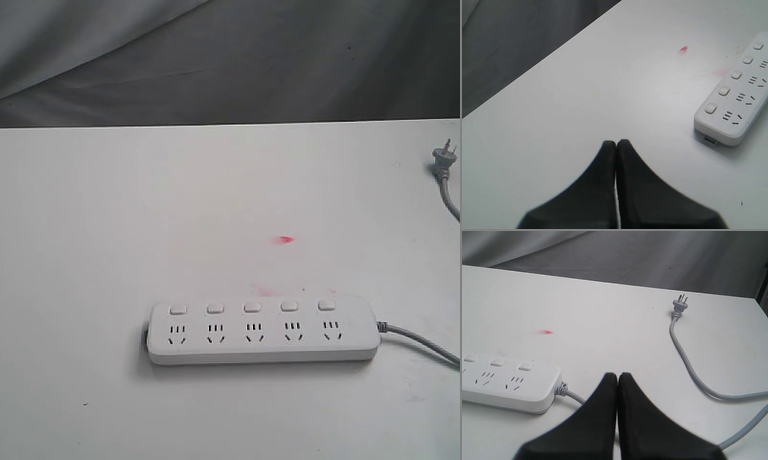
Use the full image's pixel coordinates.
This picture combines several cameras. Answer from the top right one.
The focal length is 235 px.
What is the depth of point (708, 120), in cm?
35.2
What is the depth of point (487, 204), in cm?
38.2
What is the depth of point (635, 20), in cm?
65.7
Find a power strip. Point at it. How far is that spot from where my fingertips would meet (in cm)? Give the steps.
Where the fingertips would meet: at (617, 166), depth ≈ 12.0 cm
Power strip: at (735, 100), depth ≈ 36.3 cm
Ahead = object depth - fingertip depth = 36.3 - 12.0 = 24.3 cm
Right of the fingertips ≈ 18.4 cm
Down from the fingertips ≈ -3.7 cm
Total distance = sqrt(ahead^2 + right^2 + down^2) = sqrt(24.3^2 + 18.4^2 + (-3.7)^2) = 30.7 cm
